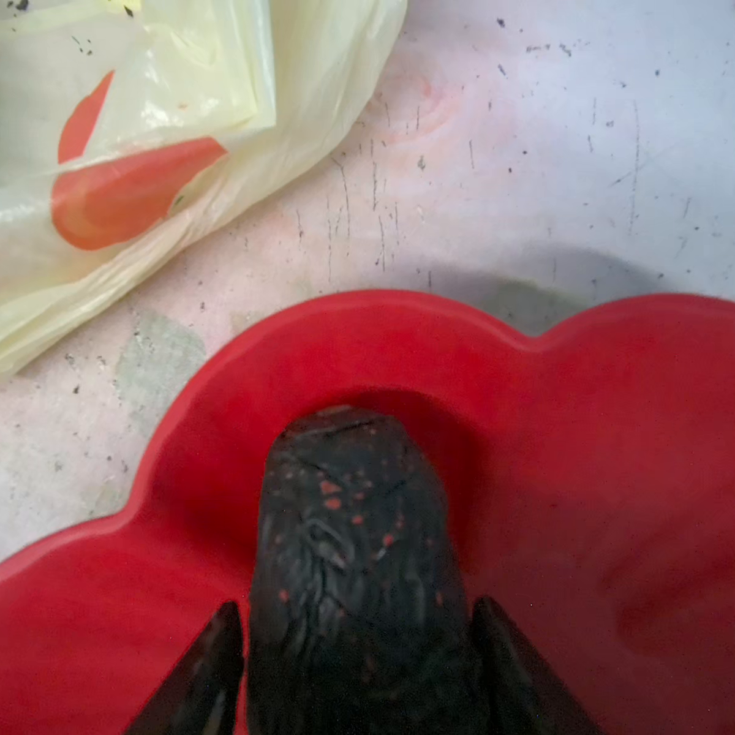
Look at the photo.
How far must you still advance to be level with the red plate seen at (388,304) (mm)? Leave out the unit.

20

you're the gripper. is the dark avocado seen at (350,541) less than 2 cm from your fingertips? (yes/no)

no

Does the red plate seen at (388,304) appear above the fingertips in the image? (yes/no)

yes

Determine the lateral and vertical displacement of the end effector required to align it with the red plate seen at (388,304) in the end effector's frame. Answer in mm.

8 right, then 63 up

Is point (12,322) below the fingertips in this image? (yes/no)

no

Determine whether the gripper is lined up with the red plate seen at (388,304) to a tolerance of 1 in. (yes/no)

no

